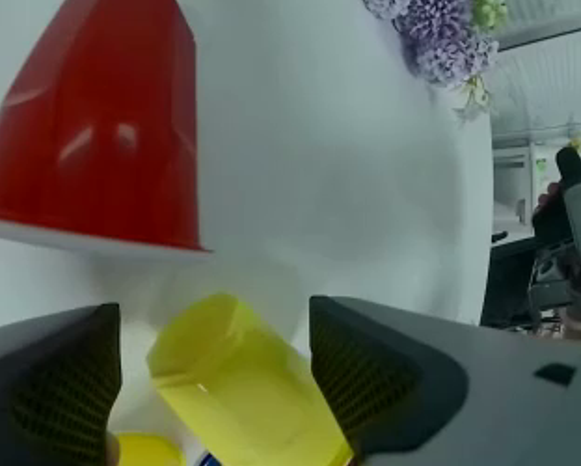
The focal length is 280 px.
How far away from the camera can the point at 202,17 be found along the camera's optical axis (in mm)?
108

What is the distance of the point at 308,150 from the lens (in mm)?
165

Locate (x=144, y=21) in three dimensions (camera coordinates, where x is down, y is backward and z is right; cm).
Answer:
(-5.3, -5.1, -3.5)

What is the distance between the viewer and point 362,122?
199 mm

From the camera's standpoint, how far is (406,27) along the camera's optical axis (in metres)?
0.21

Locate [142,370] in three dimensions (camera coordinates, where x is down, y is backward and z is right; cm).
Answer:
(6.8, -11.8, -6.5)

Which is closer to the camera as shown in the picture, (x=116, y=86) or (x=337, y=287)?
(x=116, y=86)

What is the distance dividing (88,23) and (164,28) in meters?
0.02

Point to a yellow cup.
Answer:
(246, 397)

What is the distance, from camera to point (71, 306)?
9.3 centimetres

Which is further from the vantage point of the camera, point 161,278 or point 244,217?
point 244,217

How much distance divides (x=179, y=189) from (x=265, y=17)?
0.451 ft

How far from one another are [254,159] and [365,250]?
11.6 cm

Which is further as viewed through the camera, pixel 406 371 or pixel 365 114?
pixel 365 114

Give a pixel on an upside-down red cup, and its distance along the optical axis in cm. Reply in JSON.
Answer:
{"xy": [101, 116], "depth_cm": 4.2}

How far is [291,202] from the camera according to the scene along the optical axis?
161mm

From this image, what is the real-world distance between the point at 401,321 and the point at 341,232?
122mm

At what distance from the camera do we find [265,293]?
0.517ft

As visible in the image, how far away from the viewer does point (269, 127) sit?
0.14m
